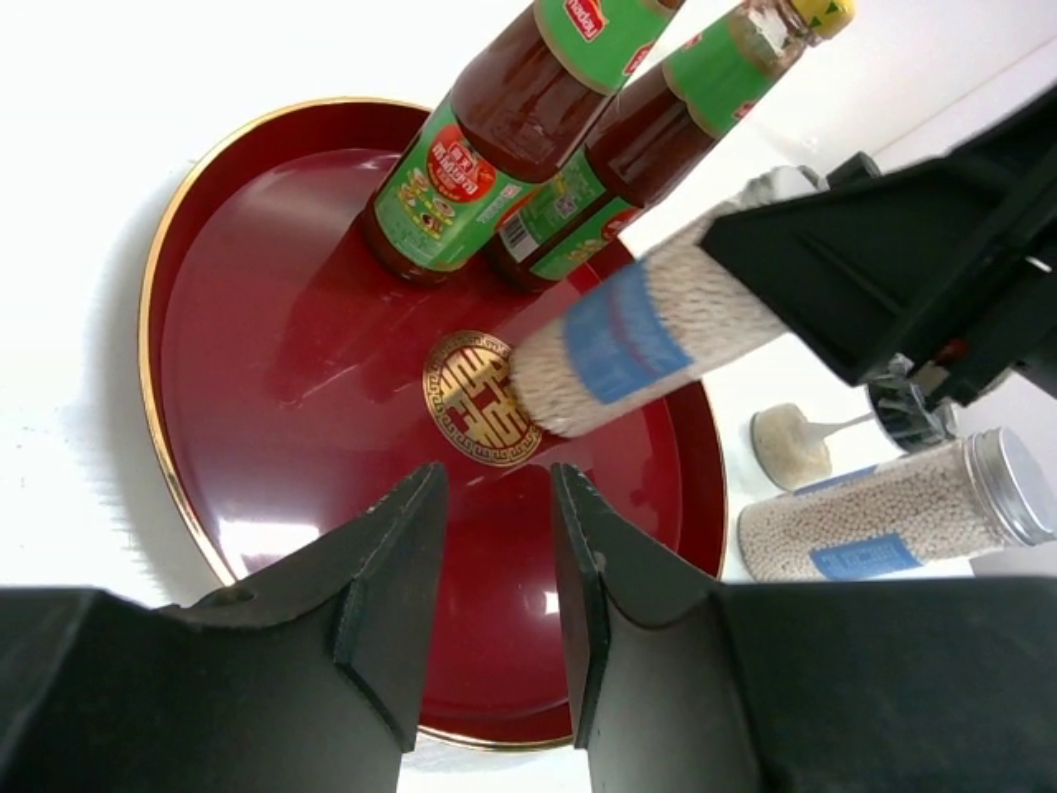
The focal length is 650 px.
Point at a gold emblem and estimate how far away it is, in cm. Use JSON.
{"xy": [474, 412], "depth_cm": 30.2}
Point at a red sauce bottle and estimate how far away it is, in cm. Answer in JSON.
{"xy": [519, 108], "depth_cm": 22.9}
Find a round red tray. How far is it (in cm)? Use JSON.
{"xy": [306, 375], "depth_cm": 25.6}
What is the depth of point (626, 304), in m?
0.254
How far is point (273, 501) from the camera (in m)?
0.229
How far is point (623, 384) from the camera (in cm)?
26.7
